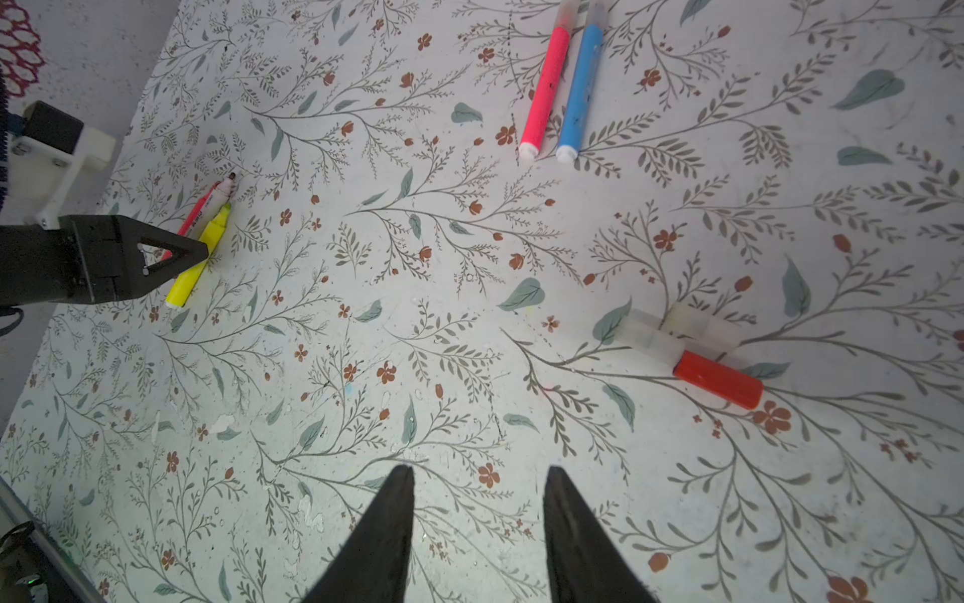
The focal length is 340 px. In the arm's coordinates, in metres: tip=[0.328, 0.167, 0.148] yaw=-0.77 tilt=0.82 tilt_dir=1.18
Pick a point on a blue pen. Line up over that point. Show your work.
Blue pen: at (579, 88)
Where the gripper would land: (552, 434)
Gap right in the picture ~ 0.037 m
Gap up in the picture ~ 0.221 m
Picture right, in the arm's axes = (cos(yaw), sin(yaw)) = (cos(-0.77), sin(-0.77)) = (0.718, -0.696)
Picture up, in the arm's axes = (-sin(yaw), cos(yaw)) = (0.696, 0.718)
Move = gap right * picture right + gap up * picture up = 0.037 * (0.718, -0.696) + 0.221 * (0.696, 0.718) = (0.180, 0.133) m
Goal = tip + move = (0.328, 0.167) + (0.180, 0.133) = (0.508, 0.300) m
Length of the move = sqrt(0.180**2 + 0.133**2) = 0.224 m
Lined up before moving (within 0.02 m)? 0.224 >= 0.02, so no
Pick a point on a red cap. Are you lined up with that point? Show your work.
Red cap: at (717, 378)
Where the gripper would land: (552, 434)
Gap right in the picture ~ 0.091 m
Gap up in the picture ~ 0.030 m
Picture right, in the arm's axes = (cos(yaw), sin(yaw)) = (cos(-0.77), sin(-0.77)) = (0.718, -0.696)
Picture up, in the arm's axes = (-sin(yaw), cos(yaw)) = (0.696, 0.718)
Move = gap right * picture right + gap up * picture up = 0.091 * (0.718, -0.696) + 0.030 * (0.696, 0.718) = (0.086, -0.042) m
Goal = tip + move = (0.328, 0.167) + (0.086, -0.042) = (0.414, 0.125) m
Length of the move = sqrt(0.086**2 + (-0.042)**2) = 0.096 m
Lined up (within 0.02 m)? 0.096 >= 0.02, so no
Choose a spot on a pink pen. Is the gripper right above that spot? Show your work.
Pink pen: at (545, 88)
Where the gripper would land: (552, 434)
Gap right in the picture ~ 0.014 m (measured parallel to the ground, though from here the point appears left of the landing spot)
Gap up in the picture ~ 0.230 m
Picture right, in the arm's axes = (cos(yaw), sin(yaw)) = (cos(-0.77), sin(-0.77)) = (0.718, -0.696)
Picture up, in the arm's axes = (-sin(yaw), cos(yaw)) = (0.696, 0.718)
Move = gap right * picture right + gap up * picture up = 0.014 * (0.718, -0.696) + 0.230 * (0.696, 0.718) = (0.170, 0.155) m
Goal = tip + move = (0.328, 0.167) + (0.170, 0.155) = (0.498, 0.322) m
Length of the move = sqrt(0.170**2 + 0.155**2) = 0.230 m
Lined up (within 0.02 m)? 0.230 >= 0.02, so no
